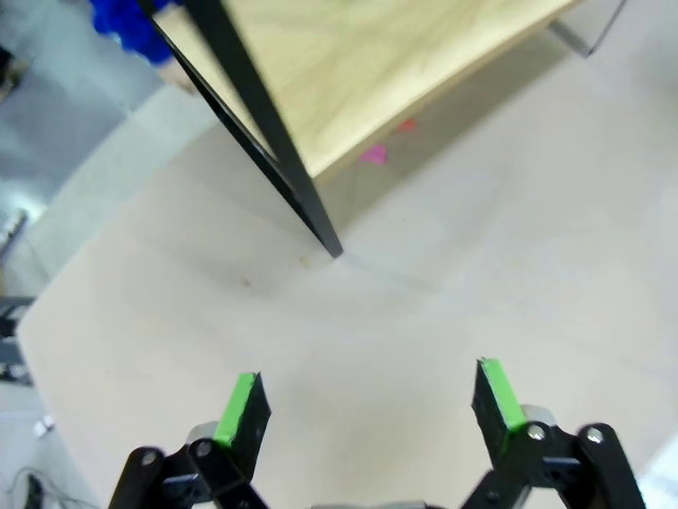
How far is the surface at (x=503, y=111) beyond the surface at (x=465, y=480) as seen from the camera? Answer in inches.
2.3

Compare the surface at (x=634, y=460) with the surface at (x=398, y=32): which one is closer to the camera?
surface at (x=398, y=32)

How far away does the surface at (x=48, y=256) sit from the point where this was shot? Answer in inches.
56.5

